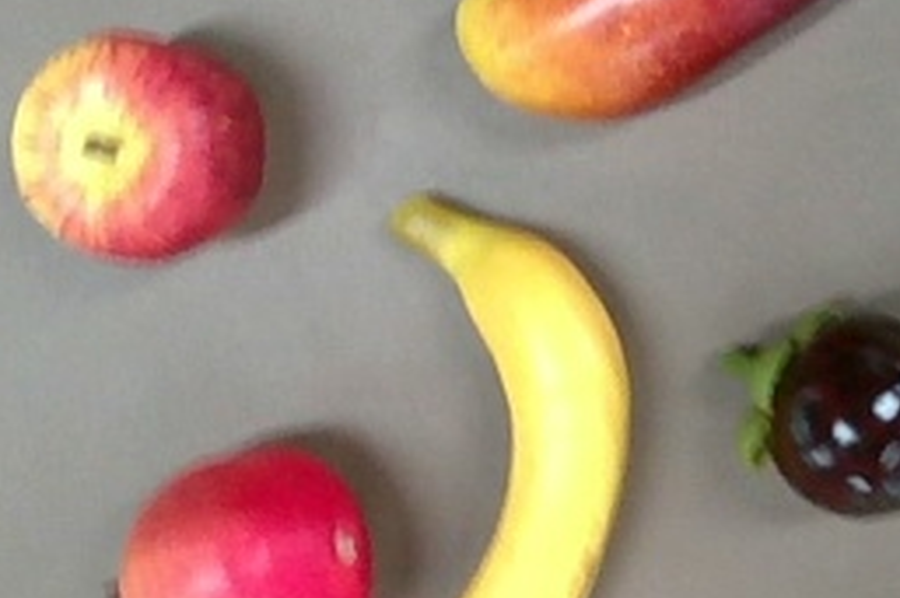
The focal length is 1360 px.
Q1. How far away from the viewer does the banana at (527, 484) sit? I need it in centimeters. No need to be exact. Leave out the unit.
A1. 42

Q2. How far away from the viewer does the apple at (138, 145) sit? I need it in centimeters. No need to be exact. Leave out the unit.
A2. 39

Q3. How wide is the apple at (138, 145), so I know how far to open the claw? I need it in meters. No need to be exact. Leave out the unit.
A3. 0.07

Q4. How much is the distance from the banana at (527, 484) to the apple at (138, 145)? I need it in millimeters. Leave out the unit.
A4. 153

